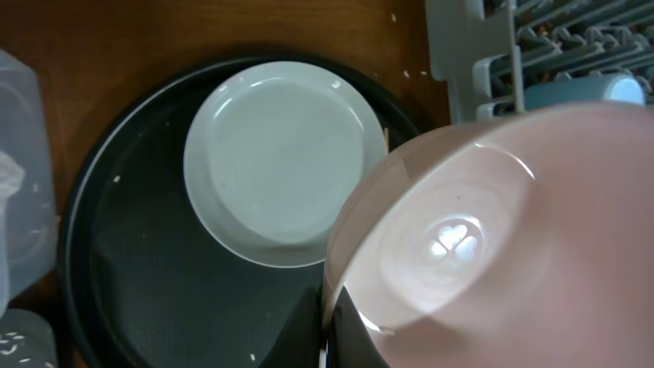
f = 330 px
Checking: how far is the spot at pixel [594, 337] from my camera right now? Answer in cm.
12.3
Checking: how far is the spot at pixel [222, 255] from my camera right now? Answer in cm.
30.6
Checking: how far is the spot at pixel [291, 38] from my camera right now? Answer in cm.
31.9
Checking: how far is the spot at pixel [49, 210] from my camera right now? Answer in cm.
26.6
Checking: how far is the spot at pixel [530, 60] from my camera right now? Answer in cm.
31.4
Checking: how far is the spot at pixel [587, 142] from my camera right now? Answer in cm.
10.2
